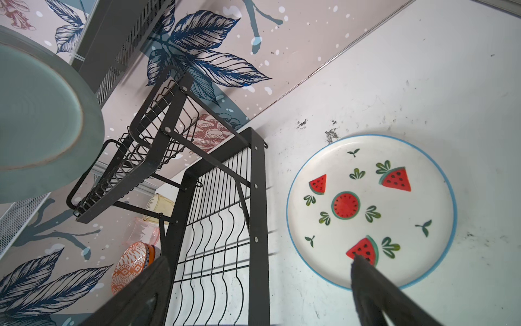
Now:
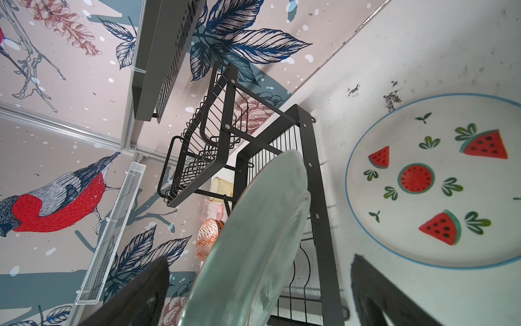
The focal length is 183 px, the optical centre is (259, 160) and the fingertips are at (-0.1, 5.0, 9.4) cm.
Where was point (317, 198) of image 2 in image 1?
[258, 221]
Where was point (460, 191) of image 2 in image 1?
[379, 218]
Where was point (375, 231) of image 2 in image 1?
[310, 256]
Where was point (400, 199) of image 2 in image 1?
[332, 224]
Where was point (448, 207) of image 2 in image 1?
[370, 233]
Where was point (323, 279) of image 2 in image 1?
[253, 312]
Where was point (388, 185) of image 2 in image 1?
[323, 210]
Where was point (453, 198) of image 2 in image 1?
[373, 224]
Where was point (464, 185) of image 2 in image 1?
[382, 213]
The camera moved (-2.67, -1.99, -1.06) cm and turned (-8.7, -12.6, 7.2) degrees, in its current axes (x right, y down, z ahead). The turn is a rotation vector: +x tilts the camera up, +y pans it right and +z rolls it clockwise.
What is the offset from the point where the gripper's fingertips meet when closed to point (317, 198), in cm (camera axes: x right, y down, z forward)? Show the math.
In image 1: (258, 221)
Lens distortion: small
Without the rotation = (258, 221) rotated by (8.7, 12.6, -7.2) degrees = (304, 190)
Parallax in x = 304 - 317 = -13 px
Pixels from centre = 304 - 259 = 45 px
Depth = (focal length * move right - pixels from centre * move ahead) / parallax = (183 * (-2.67) - 45 * (-1.06)) / (-13) = (-488.61 - (-47.7)) / (-13) = -440.91 / (-13) = 33.9 cm
Right of the camera: about 10.6 cm
Down from the camera: about 6.6 cm
From the fingertips = (right, down, depth) - fingertips = (10.6, 6.6, 33.9) - (-0.1, 5.0, 9.4) = (10.7, 1.6, 24.5) cm
Would the fingertips close on that exact spot? no
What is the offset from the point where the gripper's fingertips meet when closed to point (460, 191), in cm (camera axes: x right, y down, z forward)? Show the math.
In image 1: (379, 218)
Lens distortion: small, but non-square pixels can throw off triangulation
Estimated depth: about 21.0 cm
Right of the camera: about 23.2 cm
Down from the camera: about 3.3 cm
From the fingertips = (right, down, depth) - fingertips = (23.2, 3.3, 21.0) - (-0.1, 5.0, 9.4) = (23.3, -1.7, 11.6) cm
Would the fingertips close on that exact spot? no
